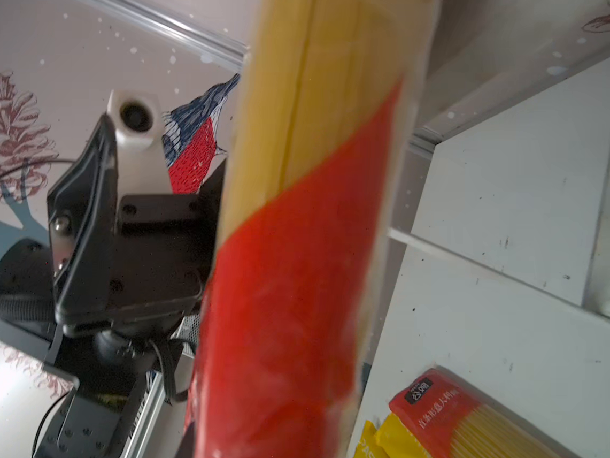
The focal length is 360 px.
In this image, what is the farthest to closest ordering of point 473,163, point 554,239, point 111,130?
point 473,163, point 554,239, point 111,130

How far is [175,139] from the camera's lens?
2.310 ft

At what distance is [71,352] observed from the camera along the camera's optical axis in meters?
0.244

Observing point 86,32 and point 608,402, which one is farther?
point 86,32

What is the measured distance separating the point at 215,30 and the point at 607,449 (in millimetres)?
773

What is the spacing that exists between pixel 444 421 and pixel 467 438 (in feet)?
0.109

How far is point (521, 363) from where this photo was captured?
17.76 inches

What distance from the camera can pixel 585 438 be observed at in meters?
0.368

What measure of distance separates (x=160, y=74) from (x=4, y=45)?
305 mm

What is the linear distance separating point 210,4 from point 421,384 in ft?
2.216

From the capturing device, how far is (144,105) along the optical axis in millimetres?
225

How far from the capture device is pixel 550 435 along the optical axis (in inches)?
15.47

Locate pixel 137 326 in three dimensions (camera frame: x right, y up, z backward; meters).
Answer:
(-0.100, -0.054, -0.200)

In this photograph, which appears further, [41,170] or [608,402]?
[41,170]

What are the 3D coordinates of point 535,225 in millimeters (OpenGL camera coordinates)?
(275, 4, -503)

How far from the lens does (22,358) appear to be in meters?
0.587

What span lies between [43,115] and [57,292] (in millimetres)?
678

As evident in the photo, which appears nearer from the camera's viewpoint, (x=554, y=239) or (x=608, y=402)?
(x=608, y=402)

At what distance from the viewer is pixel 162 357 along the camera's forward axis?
24.1cm

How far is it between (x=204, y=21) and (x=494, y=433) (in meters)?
0.746

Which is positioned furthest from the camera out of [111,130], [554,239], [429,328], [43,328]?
[429,328]

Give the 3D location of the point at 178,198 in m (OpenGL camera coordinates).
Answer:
(-0.079, 0.018, -0.213)

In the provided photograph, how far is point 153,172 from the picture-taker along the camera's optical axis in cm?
23.0
